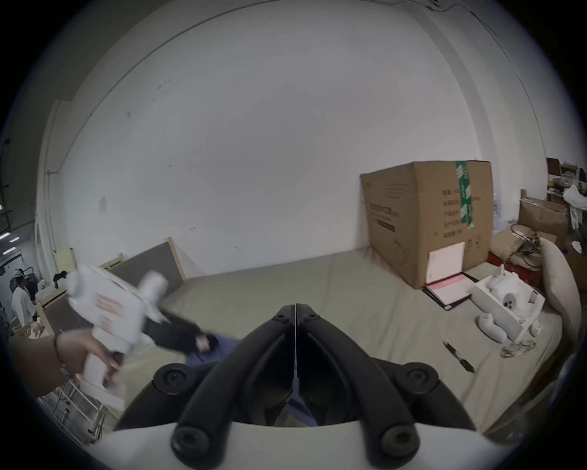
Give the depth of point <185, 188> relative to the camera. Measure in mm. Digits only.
1125
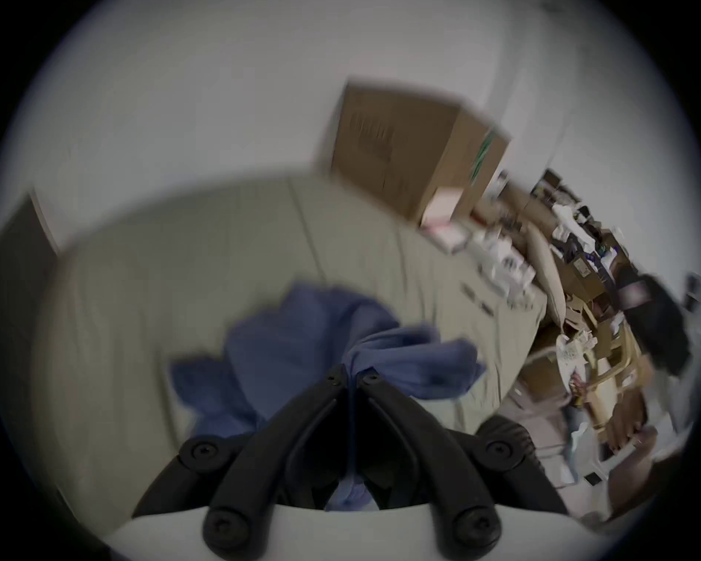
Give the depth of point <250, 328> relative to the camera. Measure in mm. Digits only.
328
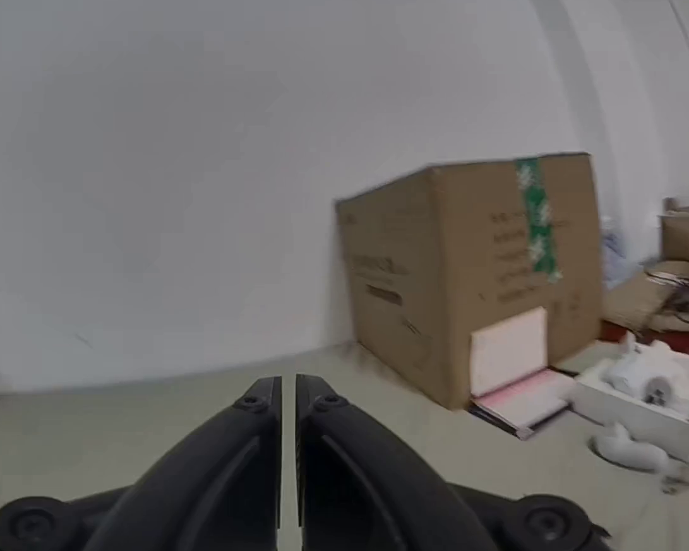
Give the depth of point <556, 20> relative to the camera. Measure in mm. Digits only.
1571
